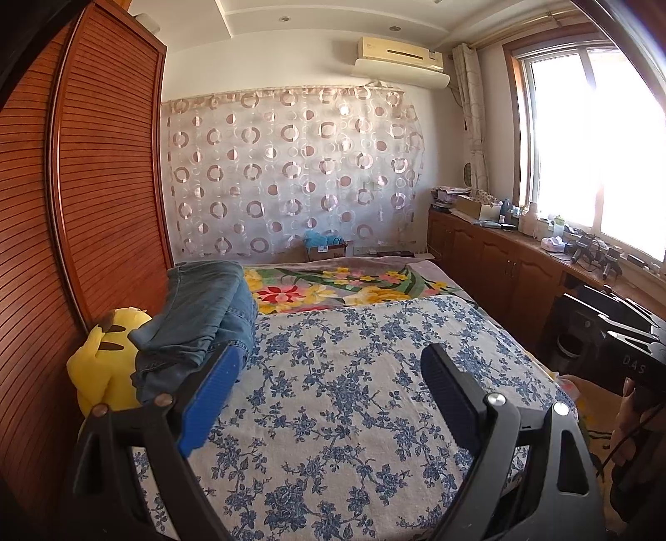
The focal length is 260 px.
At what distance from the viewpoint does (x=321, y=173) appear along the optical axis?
2.039 m

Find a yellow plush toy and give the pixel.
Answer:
[106, 366]

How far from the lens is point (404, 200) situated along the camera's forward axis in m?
2.192

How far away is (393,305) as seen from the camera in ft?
1.957

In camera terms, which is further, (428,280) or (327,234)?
(327,234)

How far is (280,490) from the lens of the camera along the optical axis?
0.209m

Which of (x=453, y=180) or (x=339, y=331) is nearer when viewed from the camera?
(x=339, y=331)

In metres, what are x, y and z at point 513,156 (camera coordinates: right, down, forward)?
(1.474, -0.969, 1.509)

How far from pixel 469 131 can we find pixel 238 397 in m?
2.470

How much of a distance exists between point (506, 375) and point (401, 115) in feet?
7.396

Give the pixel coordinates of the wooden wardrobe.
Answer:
(83, 208)

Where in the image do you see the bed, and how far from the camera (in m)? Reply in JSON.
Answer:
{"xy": [346, 400], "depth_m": 0.345}

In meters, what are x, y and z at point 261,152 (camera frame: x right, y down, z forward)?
(-0.577, -1.020, 1.879)

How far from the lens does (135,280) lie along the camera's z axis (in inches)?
33.32

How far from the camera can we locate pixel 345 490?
0.696ft

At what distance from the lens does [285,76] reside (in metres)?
1.656

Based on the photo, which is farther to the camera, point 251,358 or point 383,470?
point 251,358

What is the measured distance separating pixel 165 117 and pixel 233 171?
0.891 meters

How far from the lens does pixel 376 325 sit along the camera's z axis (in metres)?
0.524

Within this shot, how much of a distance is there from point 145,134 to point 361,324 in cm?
126.2
